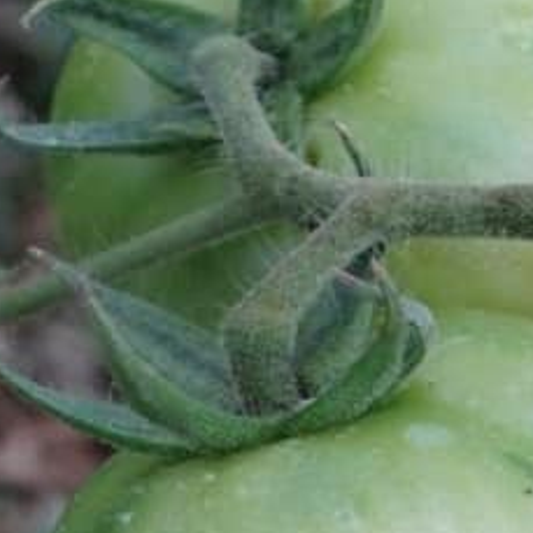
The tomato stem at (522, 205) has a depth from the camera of 0.325 m.
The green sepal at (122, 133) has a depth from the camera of 0.361 m.
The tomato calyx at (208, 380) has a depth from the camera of 0.342 m.
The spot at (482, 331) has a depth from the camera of 0.349 m.
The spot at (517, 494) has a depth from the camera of 0.328 m.
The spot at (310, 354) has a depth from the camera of 0.341 m.
